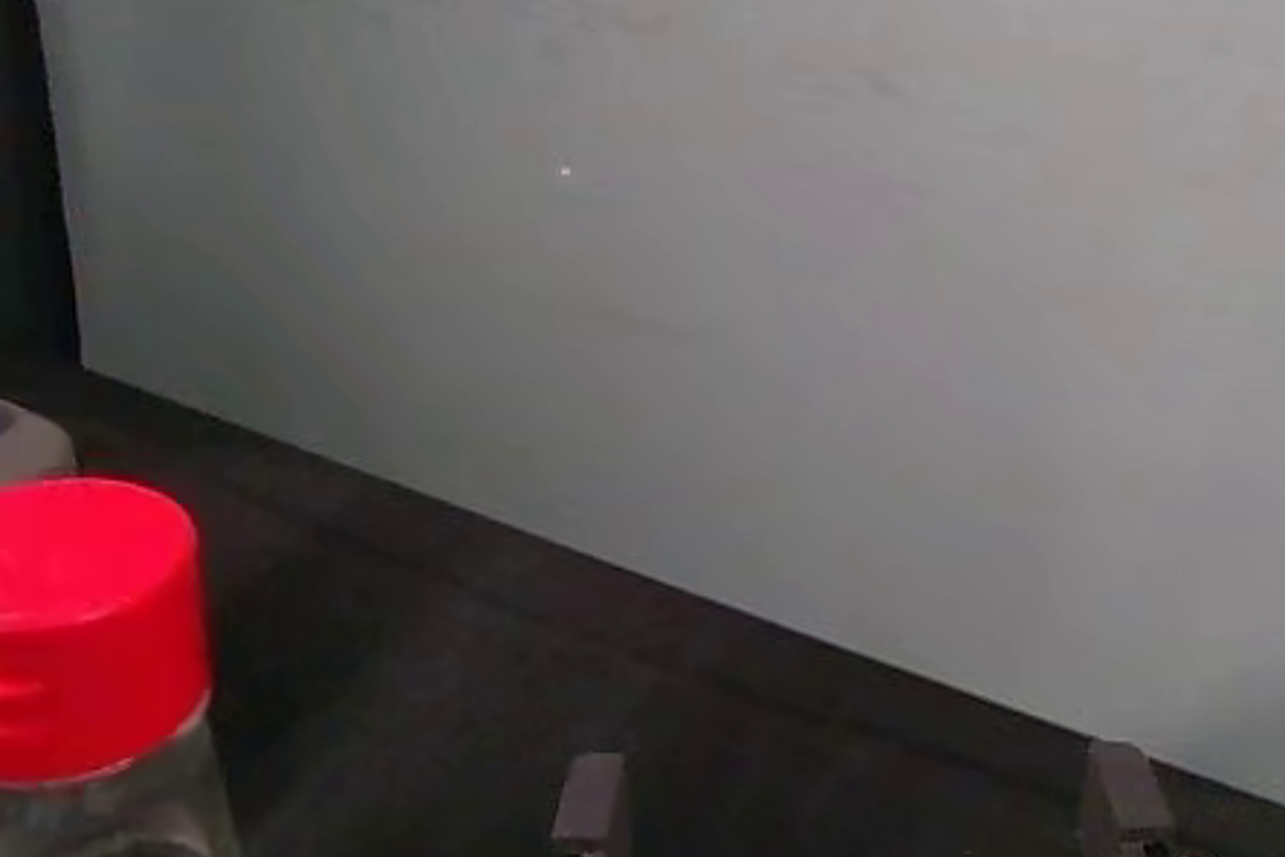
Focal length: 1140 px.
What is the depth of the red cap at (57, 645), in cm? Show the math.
Physical span ≈ 3.4 cm
Endpoints: (32, 485), (79, 777)
Span in pixels = √((79 - 32)² + (777 - 485)²) = 296 px
Distance from the camera = focal length · physical span / span in pixels = 1140 · 3.4 / 296 = 13.1 cm
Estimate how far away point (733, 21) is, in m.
0.645
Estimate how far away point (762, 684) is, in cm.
38.6
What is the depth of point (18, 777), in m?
0.122
